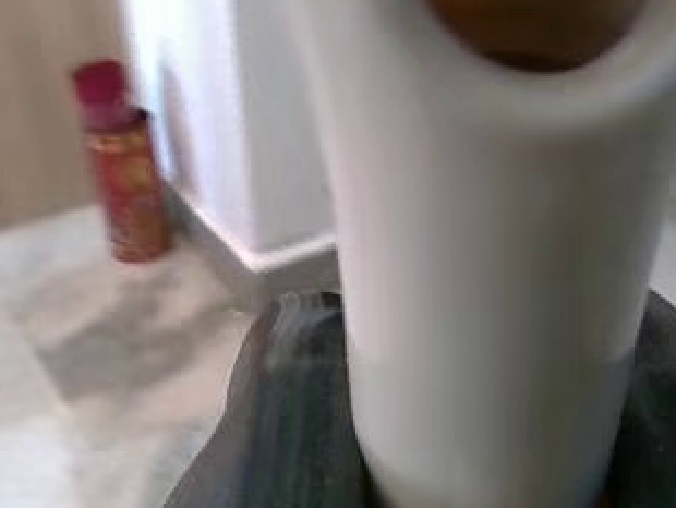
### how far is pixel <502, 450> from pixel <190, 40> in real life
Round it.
1.17 m

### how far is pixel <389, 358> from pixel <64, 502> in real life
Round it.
1.04 m

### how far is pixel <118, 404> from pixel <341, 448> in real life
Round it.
1.13 m

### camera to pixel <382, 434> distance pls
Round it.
0.06 m

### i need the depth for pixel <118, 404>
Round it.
1.14 m

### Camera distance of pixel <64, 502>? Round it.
1.02 m

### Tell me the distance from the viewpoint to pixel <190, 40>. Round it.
1.17 m

